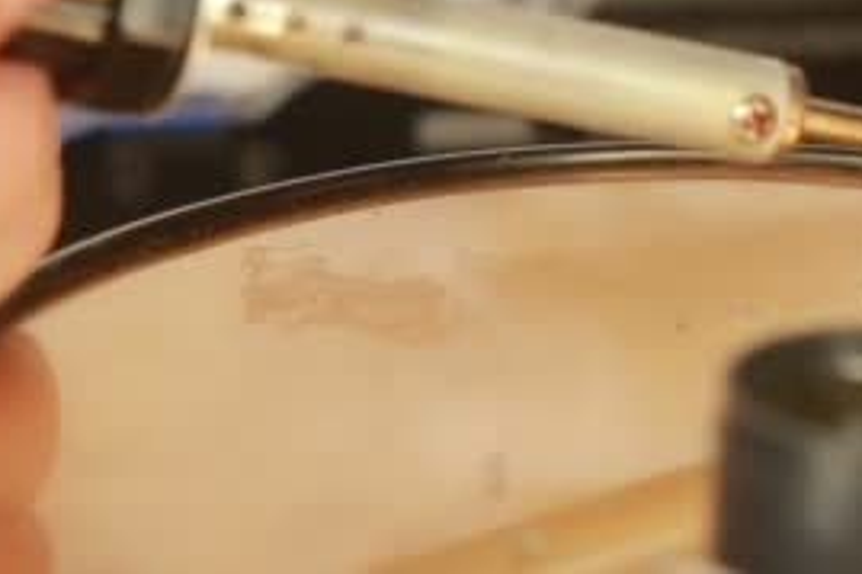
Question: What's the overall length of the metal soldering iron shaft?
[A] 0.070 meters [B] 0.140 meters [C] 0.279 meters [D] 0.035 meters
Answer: A

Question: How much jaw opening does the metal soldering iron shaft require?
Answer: 0.011 meters

